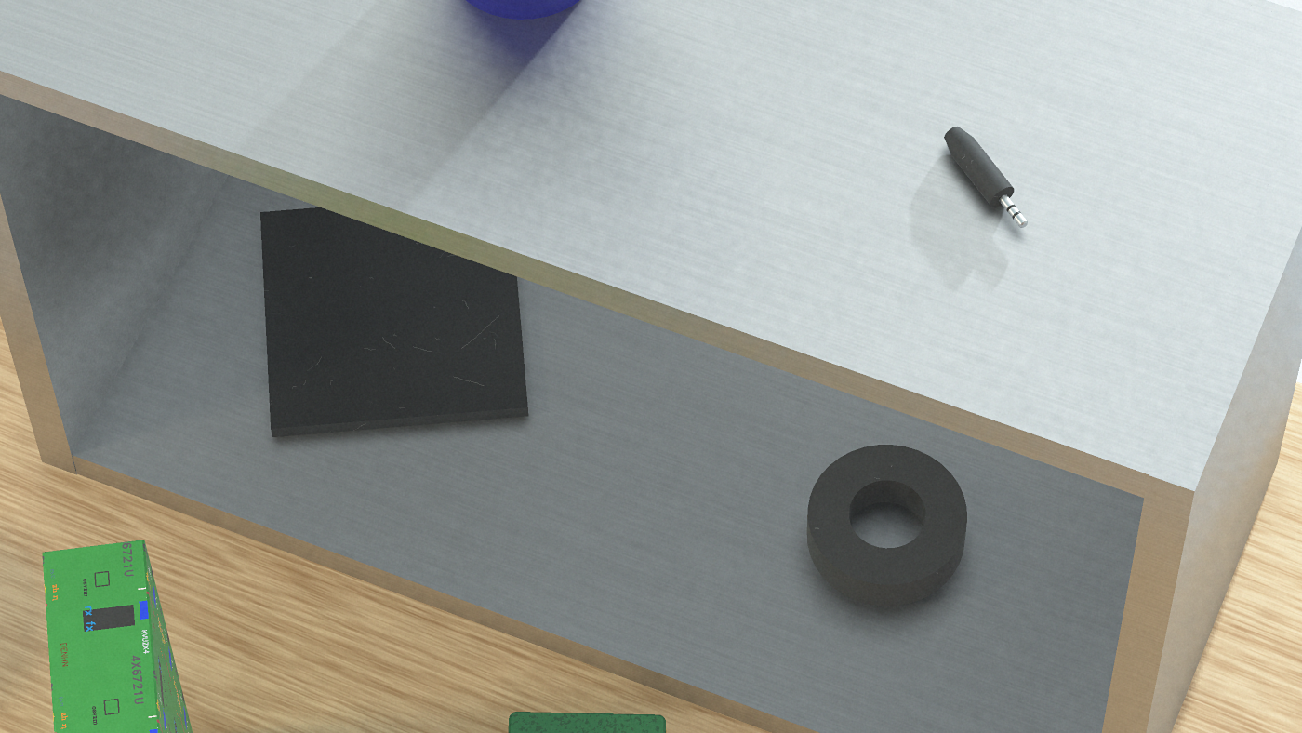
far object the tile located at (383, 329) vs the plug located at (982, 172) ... The tile
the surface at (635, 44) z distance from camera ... 1.53m
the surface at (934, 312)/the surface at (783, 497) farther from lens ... The surface at (783, 497)
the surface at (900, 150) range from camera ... 1.51m
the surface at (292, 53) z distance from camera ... 1.53m
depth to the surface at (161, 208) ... 1.79m
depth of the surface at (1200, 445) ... 1.44m
